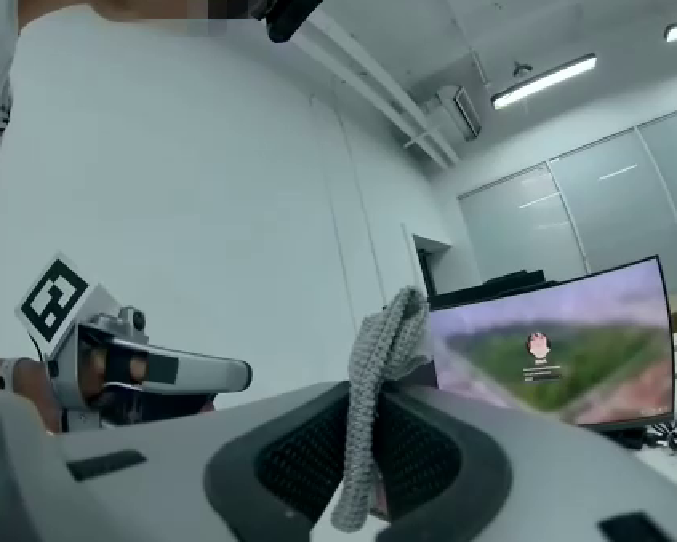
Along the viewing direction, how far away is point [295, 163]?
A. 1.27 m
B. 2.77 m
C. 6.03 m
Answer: A
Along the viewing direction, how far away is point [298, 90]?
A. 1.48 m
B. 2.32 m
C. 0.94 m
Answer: A
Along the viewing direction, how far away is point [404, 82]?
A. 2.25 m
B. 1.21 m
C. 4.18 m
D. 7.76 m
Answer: A
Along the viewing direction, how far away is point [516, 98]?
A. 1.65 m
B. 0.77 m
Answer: A
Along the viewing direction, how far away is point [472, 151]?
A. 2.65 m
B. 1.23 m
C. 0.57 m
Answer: A
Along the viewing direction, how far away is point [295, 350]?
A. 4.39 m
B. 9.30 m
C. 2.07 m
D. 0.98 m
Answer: D
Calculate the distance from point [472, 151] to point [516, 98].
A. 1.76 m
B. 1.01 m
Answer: B
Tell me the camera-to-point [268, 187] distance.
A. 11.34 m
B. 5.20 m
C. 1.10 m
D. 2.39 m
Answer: C
